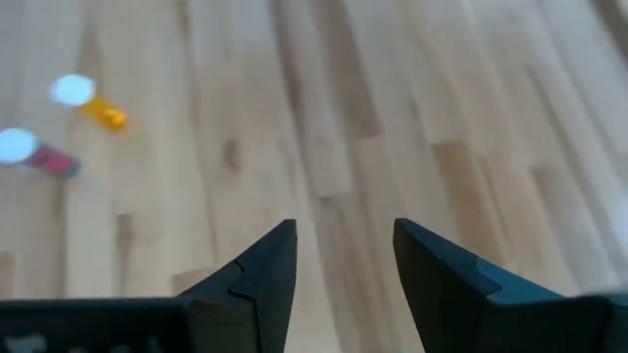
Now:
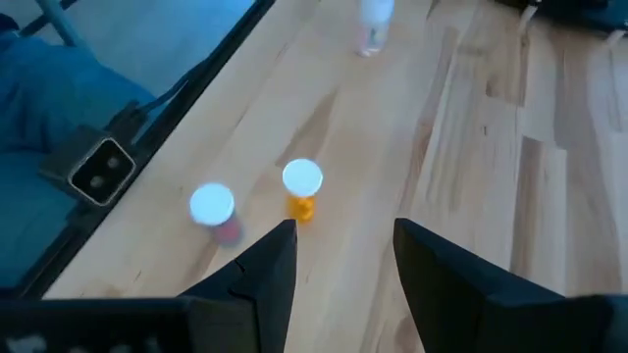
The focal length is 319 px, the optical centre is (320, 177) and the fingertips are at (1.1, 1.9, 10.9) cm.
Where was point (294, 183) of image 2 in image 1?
[69, 96]
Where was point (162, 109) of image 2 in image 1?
out of view
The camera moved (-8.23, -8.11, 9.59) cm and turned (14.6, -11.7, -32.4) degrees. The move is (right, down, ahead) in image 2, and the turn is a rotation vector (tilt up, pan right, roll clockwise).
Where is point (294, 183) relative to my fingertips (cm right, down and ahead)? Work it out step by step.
Same point in image 1: (69, 96)
Lens distortion: small
Without the rotation = (69, 96) rotated by (-14.6, 11.7, 32.4) degrees = (216, 95)
Disparity in y = 95 - 183 = -88 px
Pixels from centre = 95 - 177 = -82 px
Depth = (focal length * move down - pixels from centre * move ahead) / disparity = (319 * (-8.11) - (-82) * 9.59) / (-88) = (-2587.09 - (-786.38)) / (-88) = -1800.71 / (-88) = 20.5 cm
Right of the camera = (x - centre x) * depth / focal length = (294 - 320) * 20.5 / 319 = -1.7 cm
Down from the camera = (y - centre y) * depth / focal length = (183 - 177) * 20.5 / 319 = 0.4 cm
From the fingertips = (right, down, depth) - fingertips = (-1.7, 0.4, 20.5) - (1.1, 1.9, 10.9) = (-2.8, -1.5, 9.6) cm
Between the fingers? no
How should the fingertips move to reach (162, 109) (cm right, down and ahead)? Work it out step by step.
Same point in image 1: out of view, so can't triangulate
Depth: about 29.6 cm
Right of the camera: about -14.8 cm
Down from the camera: about -6.4 cm
From the fingertips = (right, down, depth) - fingertips = (-14.8, -6.4, 29.6) - (1.1, 1.9, 10.9) = (-15.9, -8.3, 18.7) cm
Between the fingers? no
